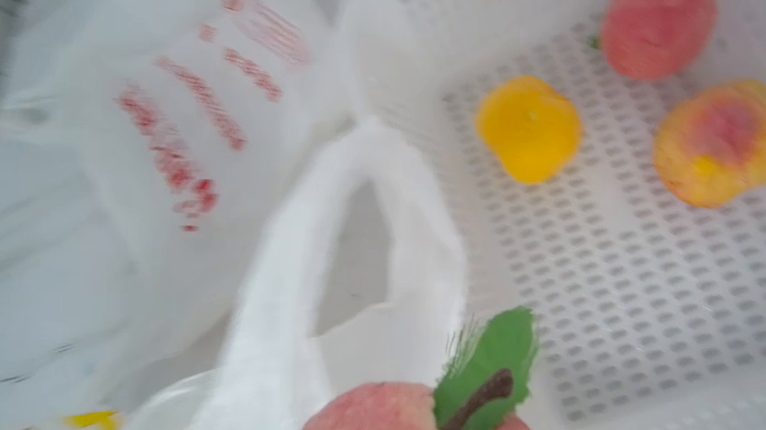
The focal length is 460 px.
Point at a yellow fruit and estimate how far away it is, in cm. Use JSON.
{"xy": [530, 125], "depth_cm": 29.9}
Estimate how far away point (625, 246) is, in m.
0.327
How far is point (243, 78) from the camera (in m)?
0.424
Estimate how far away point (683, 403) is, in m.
0.296
